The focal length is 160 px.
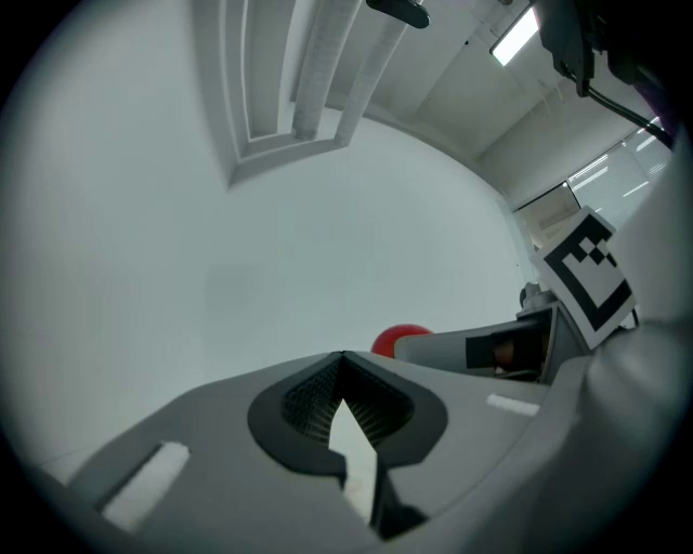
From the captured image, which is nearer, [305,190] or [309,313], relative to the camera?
[309,313]

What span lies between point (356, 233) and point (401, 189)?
0.436 metres

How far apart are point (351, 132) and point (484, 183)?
186.5 cm

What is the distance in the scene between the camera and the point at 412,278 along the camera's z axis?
0.656 metres

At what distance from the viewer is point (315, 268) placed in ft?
1.776

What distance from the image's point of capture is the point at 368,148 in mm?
847

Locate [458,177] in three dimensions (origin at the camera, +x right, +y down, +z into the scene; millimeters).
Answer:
(1020, -893, 1182)

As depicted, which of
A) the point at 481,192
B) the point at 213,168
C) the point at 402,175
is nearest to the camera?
the point at 213,168

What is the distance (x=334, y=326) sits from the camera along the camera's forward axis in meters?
0.508

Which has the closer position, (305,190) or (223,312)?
(223,312)

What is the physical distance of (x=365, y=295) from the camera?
56.8cm

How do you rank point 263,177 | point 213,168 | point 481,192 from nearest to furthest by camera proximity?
1. point 213,168
2. point 263,177
3. point 481,192

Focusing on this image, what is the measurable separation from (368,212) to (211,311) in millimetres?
691

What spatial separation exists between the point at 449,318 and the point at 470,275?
1.117ft

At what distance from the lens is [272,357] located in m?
0.429

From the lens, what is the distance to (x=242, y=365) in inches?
15.56

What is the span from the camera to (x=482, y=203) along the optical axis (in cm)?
121.2

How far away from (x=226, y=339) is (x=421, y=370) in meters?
0.526

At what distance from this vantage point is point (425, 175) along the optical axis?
956mm

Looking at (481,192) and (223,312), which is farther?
(481,192)

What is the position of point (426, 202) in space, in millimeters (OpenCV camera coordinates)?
(465, -427, 852)

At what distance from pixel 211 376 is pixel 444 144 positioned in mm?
3038

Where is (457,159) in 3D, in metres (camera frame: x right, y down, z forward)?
(1.513, -1.588, 1.689)
